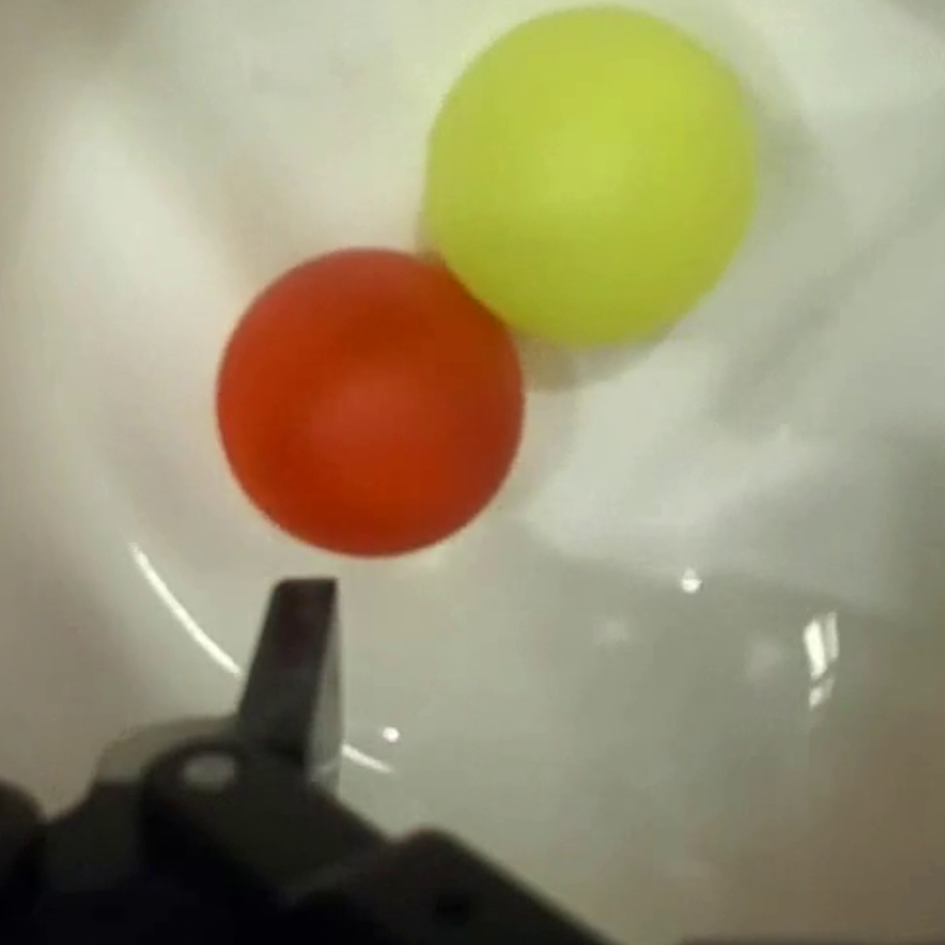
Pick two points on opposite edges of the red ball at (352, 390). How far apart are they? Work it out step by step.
Actual size: about 4.0 cm
Edge pixels: (259, 297), (478, 516)
Apparent size = sqrt((478 - 259)^2 + (516 - 297)^2) = 310 px
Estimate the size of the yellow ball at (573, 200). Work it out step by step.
Actual size: about 4.1 cm
Edge pixels: (497, 316), (686, 33)
Apparent size = sqrt((686 - 497)^2 + (316 - 33)^2) = 340 px
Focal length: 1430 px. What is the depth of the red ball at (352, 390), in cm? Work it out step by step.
Depth = focal length * actual size / apparent size = 1430 * 4.0 / 310 = 18.5 cm
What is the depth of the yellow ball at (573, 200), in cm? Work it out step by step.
Depth = focal length * actual size / apparent size = 1430 * 4.1 / 340 = 17.2 cm
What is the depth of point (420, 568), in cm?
21.6
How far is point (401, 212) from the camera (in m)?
0.199
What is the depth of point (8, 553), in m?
0.194
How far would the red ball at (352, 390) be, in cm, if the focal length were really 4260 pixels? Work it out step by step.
Depth = focal length * actual size / apparent size = 4260 * 4.0 / 310 = 55.0 cm
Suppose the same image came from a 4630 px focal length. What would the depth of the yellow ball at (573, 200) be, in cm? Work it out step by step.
Depth = focal length * actual size / apparent size = 4630 * 4.1 / 340 = 55.8 cm
